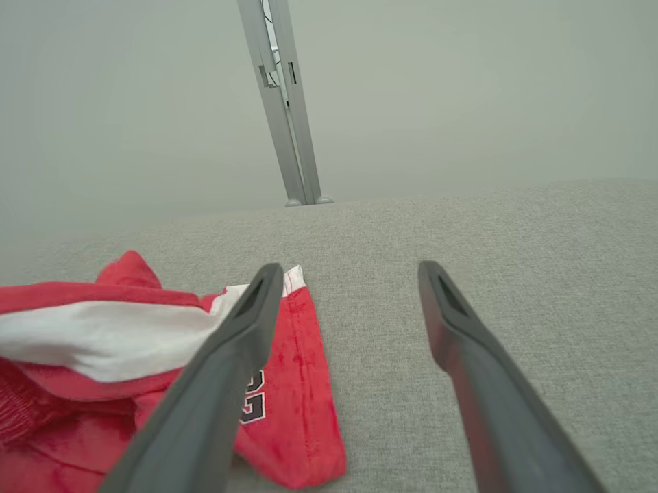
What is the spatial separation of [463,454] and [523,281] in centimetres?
13.9

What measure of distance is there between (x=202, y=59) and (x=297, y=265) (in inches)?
19.40

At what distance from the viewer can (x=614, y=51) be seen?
1.675 ft

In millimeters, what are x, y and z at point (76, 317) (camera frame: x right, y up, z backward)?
(-106, -30, -143)

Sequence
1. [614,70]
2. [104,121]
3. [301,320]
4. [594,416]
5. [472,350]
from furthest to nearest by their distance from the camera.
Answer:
[104,121] → [614,70] → [301,320] → [594,416] → [472,350]

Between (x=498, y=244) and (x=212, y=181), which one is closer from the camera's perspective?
(x=498, y=244)

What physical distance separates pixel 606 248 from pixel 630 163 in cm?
50.3

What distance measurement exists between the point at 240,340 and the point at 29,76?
86.8 centimetres

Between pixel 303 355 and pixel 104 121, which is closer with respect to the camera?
pixel 303 355

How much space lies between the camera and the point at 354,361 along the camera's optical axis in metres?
0.21

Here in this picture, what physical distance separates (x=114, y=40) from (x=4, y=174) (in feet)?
1.53

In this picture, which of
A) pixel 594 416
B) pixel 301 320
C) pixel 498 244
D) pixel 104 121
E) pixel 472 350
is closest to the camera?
pixel 472 350

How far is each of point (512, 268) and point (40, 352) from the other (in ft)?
0.96

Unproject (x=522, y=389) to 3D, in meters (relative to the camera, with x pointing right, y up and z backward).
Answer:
(0.037, -0.027, -0.063)

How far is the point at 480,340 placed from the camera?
76 millimetres

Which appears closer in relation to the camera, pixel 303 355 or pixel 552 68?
pixel 303 355

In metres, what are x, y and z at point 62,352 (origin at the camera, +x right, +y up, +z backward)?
(-0.110, -0.044, -0.140)

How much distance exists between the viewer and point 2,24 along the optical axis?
0.59m

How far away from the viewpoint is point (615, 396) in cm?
17.3

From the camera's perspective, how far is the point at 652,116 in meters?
0.55

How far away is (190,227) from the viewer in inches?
16.42

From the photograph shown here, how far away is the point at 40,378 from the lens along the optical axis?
14.2cm

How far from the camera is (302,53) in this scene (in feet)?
1.89
